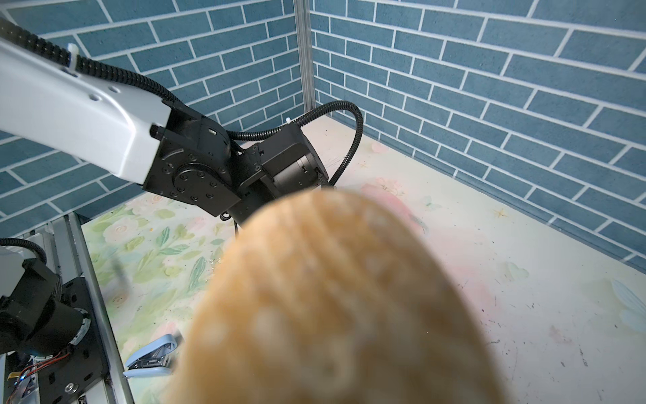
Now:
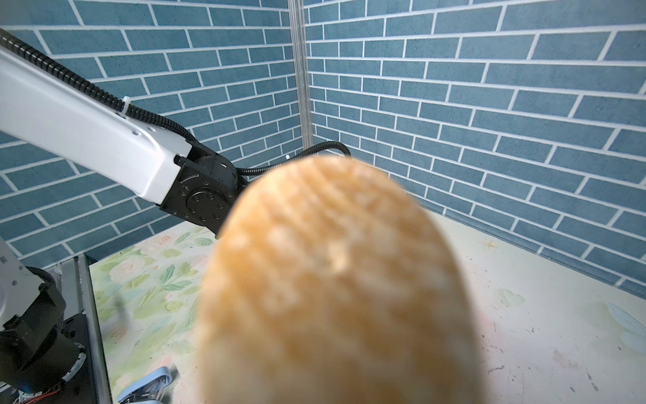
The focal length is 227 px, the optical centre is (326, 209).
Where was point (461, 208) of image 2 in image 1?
[474, 171]
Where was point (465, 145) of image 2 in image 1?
[492, 99]
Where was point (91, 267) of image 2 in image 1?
[83, 227]
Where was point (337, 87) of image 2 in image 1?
[344, 15]
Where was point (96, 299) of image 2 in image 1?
[92, 262]
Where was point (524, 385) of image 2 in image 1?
[516, 359]
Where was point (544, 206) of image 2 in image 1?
[569, 175]
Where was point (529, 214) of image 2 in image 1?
[549, 182]
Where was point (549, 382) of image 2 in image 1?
[541, 357]
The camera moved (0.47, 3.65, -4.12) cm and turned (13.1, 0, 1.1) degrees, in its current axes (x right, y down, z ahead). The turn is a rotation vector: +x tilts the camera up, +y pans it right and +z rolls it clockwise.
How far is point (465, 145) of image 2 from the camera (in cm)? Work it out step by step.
In image 1: (492, 99)
Lens distortion: small, but non-square pixels can throw off triangulation
Depth ≈ 54.3 cm
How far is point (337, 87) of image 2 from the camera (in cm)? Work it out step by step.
In image 1: (344, 15)
Lens distortion: small, but non-square pixels can throw off triangulation
Depth ≈ 73.9 cm
